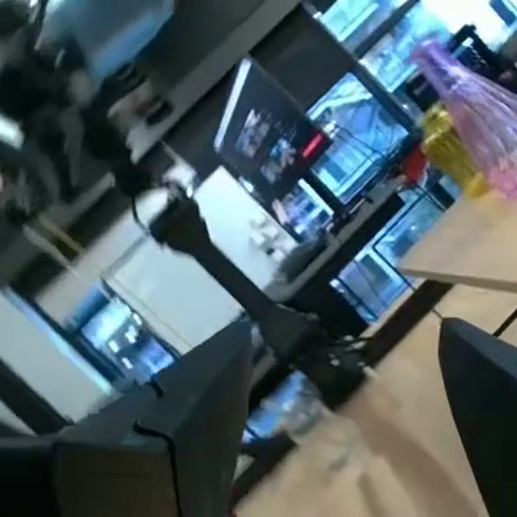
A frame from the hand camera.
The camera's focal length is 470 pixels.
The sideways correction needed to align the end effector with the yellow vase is 0.128 metres right.
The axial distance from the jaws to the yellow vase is 0.378 metres.
